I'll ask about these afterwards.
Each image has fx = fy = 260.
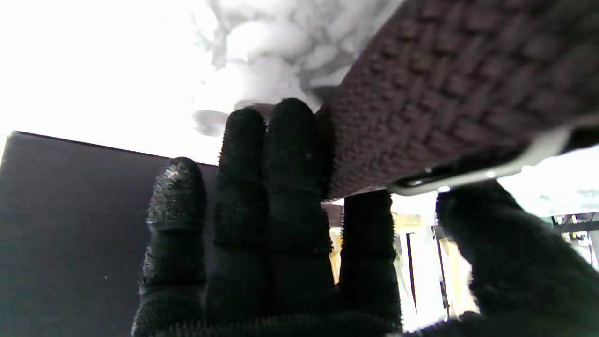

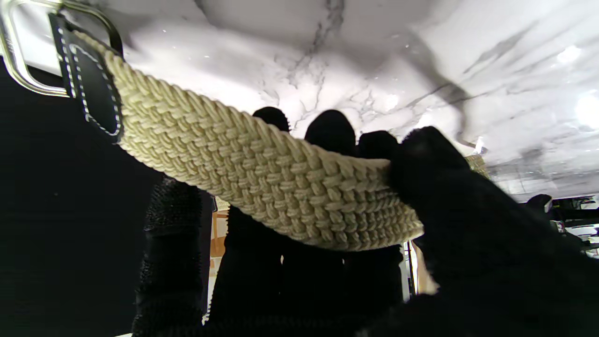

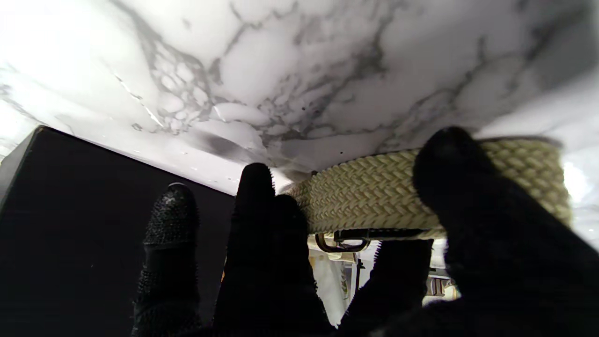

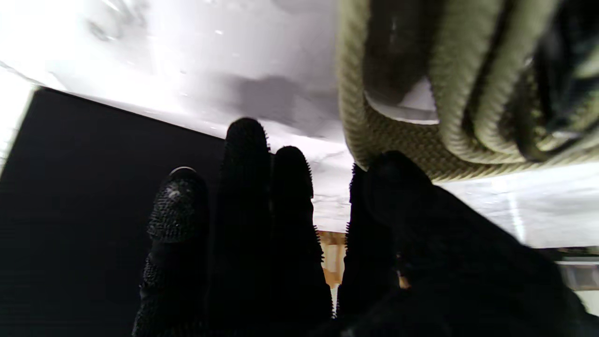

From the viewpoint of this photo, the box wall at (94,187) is twelve centimetres away.
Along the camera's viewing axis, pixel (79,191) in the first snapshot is twelve centimetres out.
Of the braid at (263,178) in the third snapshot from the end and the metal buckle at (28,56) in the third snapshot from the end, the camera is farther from the metal buckle.
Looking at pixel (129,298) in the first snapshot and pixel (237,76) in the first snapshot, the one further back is pixel (129,298) in the first snapshot.
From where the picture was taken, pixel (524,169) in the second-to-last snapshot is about eight centimetres away.
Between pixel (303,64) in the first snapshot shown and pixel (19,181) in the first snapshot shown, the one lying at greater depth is pixel (19,181) in the first snapshot shown.
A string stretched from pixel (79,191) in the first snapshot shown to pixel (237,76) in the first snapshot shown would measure ten centimetres.
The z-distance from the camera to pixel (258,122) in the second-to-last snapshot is ten centimetres.
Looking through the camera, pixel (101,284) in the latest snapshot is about eleven centimetres away.
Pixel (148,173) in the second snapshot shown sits seventeen centimetres from the camera.
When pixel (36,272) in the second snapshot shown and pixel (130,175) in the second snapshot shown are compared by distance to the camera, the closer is pixel (36,272) in the second snapshot shown.
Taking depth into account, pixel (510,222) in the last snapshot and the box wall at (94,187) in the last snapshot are fifty centimetres apart.
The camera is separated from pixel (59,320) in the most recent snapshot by ten centimetres.
